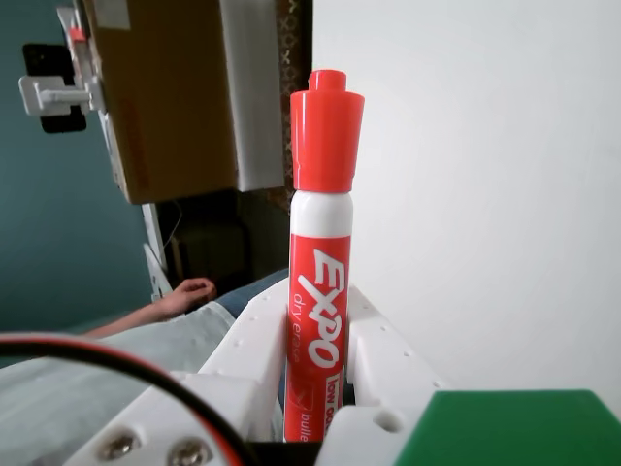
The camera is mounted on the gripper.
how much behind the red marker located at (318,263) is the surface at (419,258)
0.239 meters
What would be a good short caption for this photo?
A red and white Expo marker stands upright between the white jaws of a gripper.
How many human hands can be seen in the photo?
There is one human hand in view.
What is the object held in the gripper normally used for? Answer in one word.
Writing
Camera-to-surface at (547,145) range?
0.225 meters
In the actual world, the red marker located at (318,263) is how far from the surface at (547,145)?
0.209 meters
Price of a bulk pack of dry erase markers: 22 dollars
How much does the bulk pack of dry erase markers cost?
The bulk pack costs 22 dollars.
